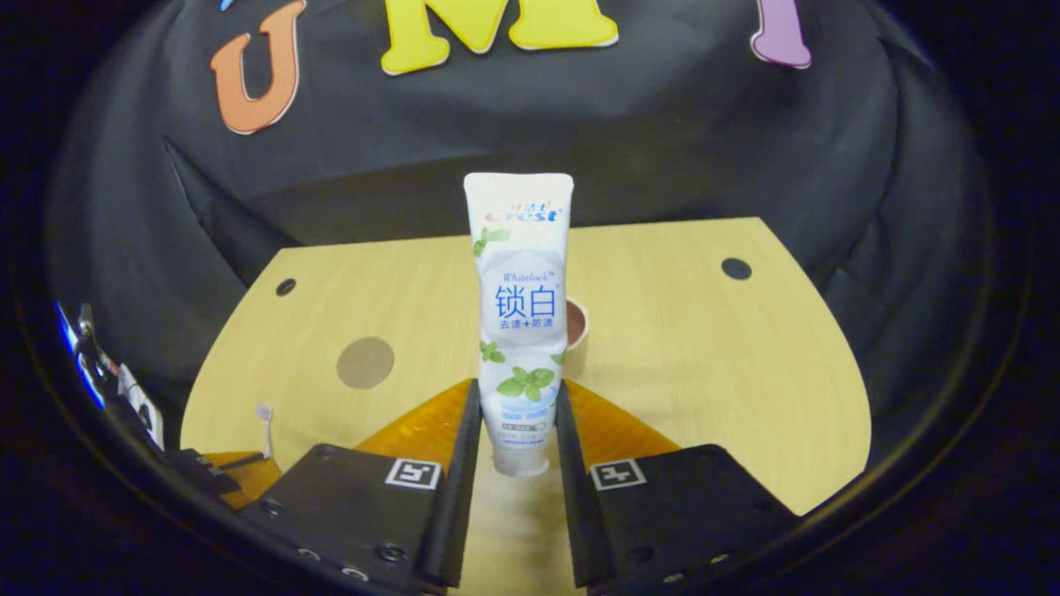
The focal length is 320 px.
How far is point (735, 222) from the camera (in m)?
0.52
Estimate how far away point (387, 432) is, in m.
0.10
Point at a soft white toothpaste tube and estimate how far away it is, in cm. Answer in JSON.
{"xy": [520, 301], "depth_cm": 11.7}
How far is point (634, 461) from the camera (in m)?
0.07
